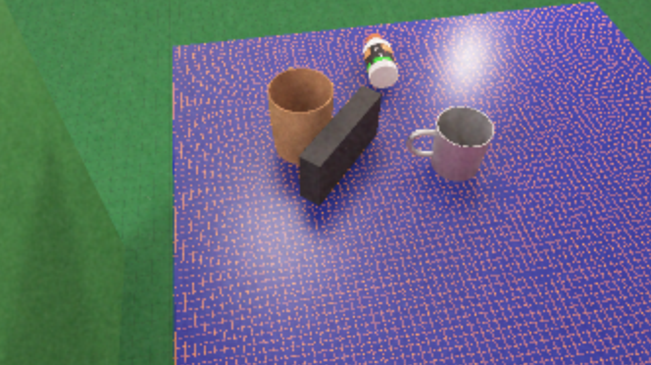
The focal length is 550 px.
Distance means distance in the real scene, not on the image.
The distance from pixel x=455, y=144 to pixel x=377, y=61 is 24.0 cm.
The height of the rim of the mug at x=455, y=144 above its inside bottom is 7.7 cm.
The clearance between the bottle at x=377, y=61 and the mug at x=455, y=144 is 14.9 cm.
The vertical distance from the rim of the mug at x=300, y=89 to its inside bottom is 11.3 cm.
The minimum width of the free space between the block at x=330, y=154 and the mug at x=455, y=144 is 6.1 cm.
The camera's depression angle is 52°.
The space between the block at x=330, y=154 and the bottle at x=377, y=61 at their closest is 9.2 cm.
